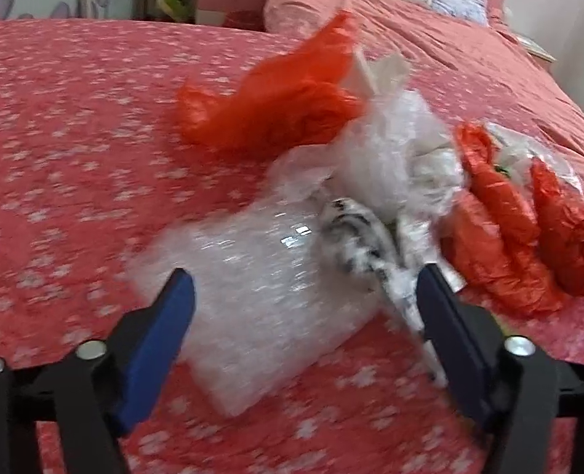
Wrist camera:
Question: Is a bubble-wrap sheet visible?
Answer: Yes.

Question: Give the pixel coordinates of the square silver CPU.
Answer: I can't answer that: there isn't a square silver CPU in the photo.

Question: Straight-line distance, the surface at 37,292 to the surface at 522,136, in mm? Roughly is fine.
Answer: Approximately 482 millimeters.

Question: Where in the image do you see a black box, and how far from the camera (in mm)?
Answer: I can't find the black box in this picture.

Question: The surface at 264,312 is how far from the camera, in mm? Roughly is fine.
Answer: Approximately 166 millimeters.

